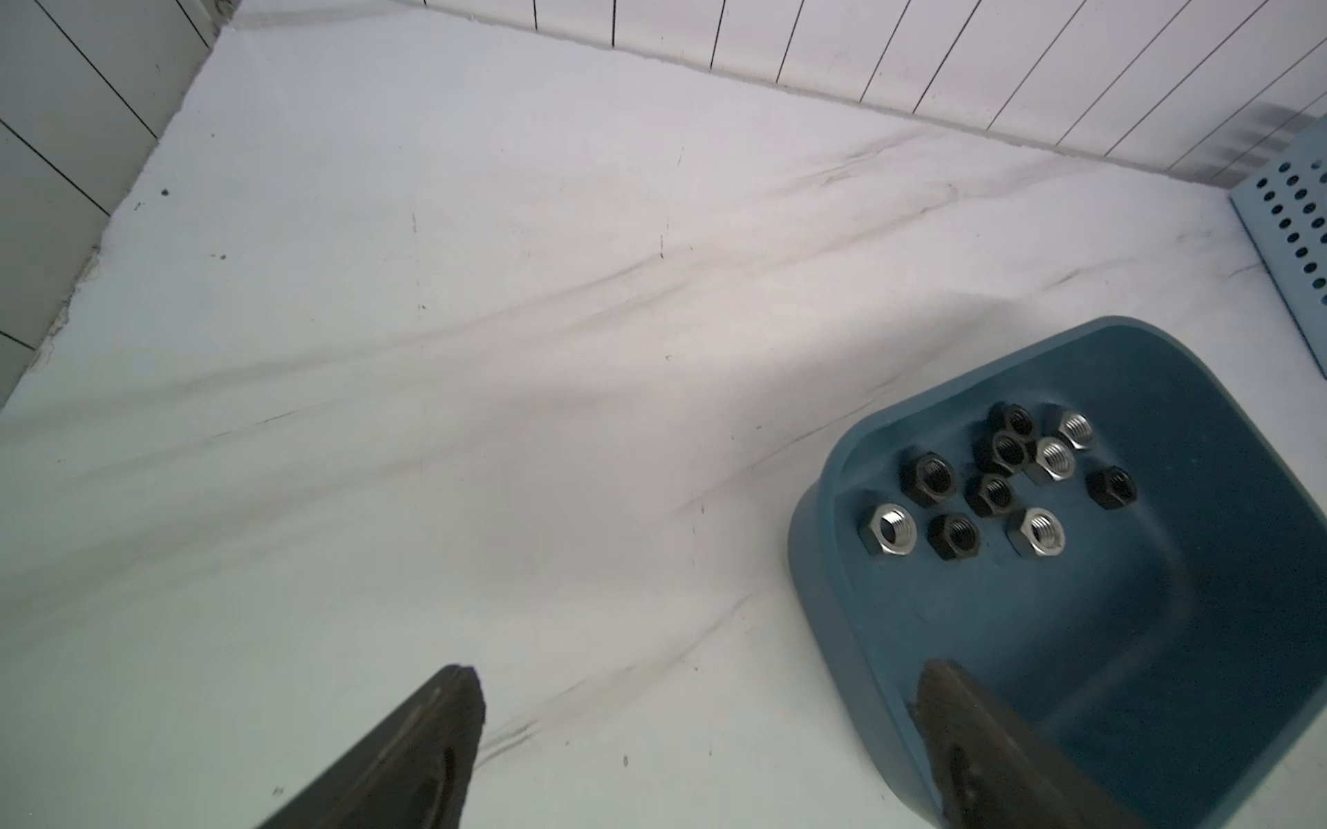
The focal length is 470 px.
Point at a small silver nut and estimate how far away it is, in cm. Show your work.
Location: (1034, 528)
Edges: (1007, 532), (1064, 532)
Size in pixels = 1064 - 1007 = 57 px
True size ≈ 3.2 cm
Depth = focal length × true size / size in pixels = 470 × 3.2 / 57 = 26.4 cm
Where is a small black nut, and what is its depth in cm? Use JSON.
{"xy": [1113, 490], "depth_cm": 26.6}
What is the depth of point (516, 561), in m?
0.200
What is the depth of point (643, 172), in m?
0.298
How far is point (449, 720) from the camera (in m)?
0.085
